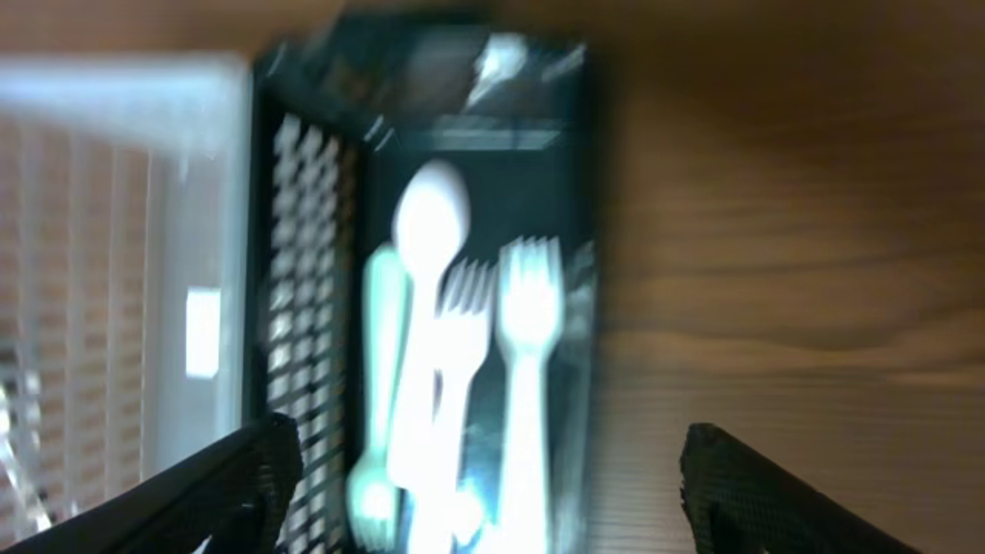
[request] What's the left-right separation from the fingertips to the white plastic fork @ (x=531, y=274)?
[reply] 2.0 centimetres to the right, more or less.
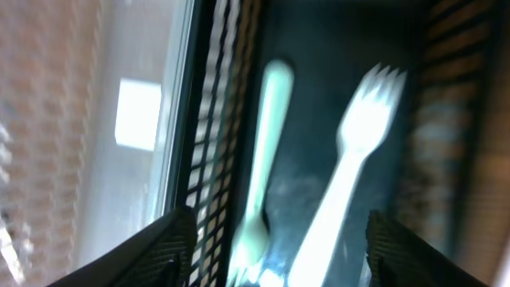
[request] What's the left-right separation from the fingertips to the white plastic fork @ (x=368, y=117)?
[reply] 5.8 centimetres to the right, more or less.
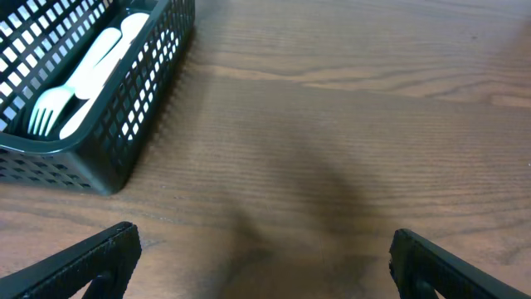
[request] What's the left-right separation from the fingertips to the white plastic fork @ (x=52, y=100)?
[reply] 19.4 centimetres to the left, more or less.
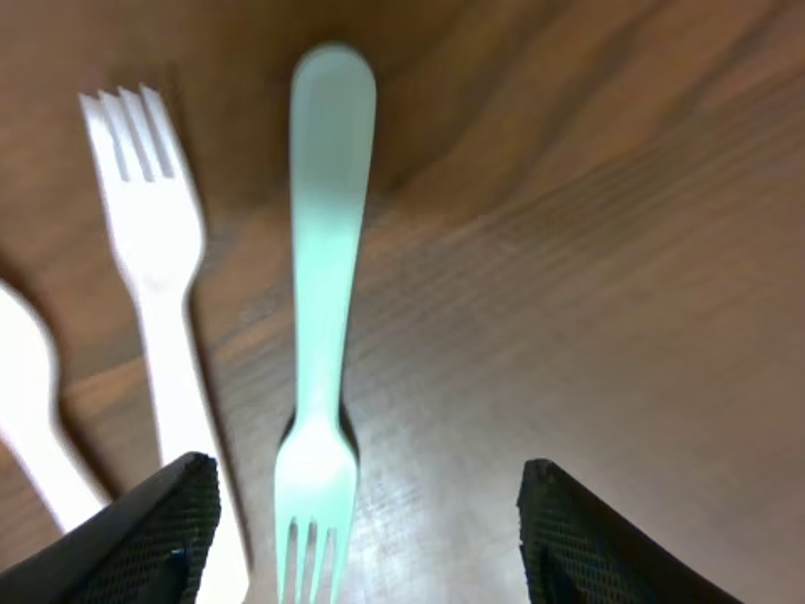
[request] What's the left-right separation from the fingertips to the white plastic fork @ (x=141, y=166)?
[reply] 6.4 centimetres to the left, more or less.
